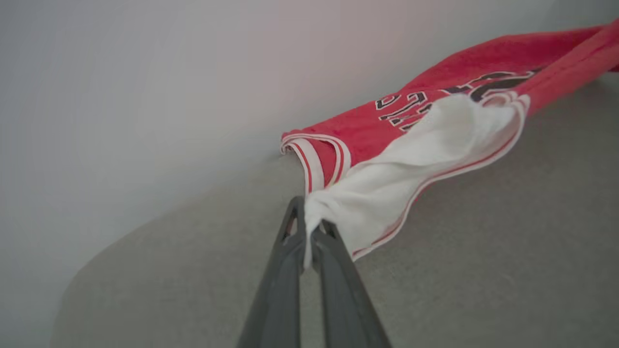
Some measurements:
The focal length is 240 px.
**Which is the far one, the point at column 505, row 182 or the point at column 163, row 242?**
point at column 163, row 242

**Is the point at column 548, row 188 more in the foreground than the point at column 447, row 314? Answer yes or no.**
No.

**Could you check if the point at column 248, row 253 is closer to the camera than 0.2 metres? Answer yes or no.**
No.

**what depth is the point at column 201, row 269 at
(in meters) Roughly is fine.**
0.27

**Work out how far the point at column 208, row 266 is from the camera's viewpoint. (in meters) Roughly is fine.**
0.27

**What distance is there between the point at column 163, row 242 and the point at column 208, row 266? (in meters) Roughly is fine.**
0.09

